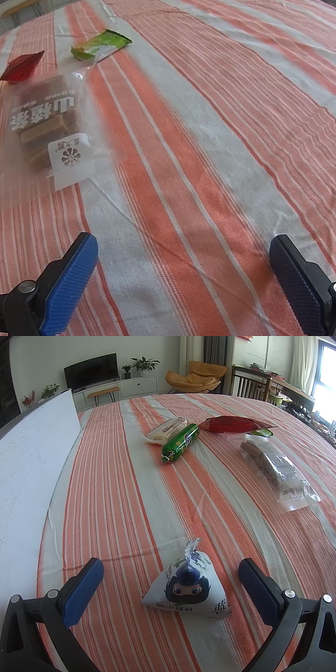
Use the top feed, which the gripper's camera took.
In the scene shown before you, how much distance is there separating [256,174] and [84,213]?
0.10 metres

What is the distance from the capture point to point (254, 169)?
0.14 m

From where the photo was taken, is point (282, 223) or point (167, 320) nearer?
point (167, 320)

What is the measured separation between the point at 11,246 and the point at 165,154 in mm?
117

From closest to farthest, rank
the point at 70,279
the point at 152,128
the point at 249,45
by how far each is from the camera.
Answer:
the point at 70,279
the point at 152,128
the point at 249,45

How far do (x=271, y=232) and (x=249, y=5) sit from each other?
36.0 centimetres

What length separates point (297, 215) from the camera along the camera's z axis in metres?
0.12

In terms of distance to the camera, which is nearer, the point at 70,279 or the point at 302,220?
the point at 70,279

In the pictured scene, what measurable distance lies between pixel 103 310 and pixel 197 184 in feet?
0.28

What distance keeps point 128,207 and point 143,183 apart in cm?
1.8

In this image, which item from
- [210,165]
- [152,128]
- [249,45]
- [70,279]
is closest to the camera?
[70,279]

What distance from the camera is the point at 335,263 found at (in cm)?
10.1

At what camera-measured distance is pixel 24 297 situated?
0.06 m

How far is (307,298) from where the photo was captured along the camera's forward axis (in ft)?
0.22

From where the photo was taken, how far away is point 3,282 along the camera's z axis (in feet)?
0.37

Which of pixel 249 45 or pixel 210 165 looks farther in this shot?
pixel 249 45

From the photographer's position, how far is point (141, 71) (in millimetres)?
217

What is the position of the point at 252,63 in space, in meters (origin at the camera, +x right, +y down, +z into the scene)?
(0.079, -0.100, 0.210)

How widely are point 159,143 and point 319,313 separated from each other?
0.435ft

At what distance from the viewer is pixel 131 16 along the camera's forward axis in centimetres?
31.9

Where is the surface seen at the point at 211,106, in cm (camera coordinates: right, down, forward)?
(3.2, -4.6, 17.7)

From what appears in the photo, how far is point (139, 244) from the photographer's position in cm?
12.3

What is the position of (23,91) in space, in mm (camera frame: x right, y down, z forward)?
(-132, -70, 190)
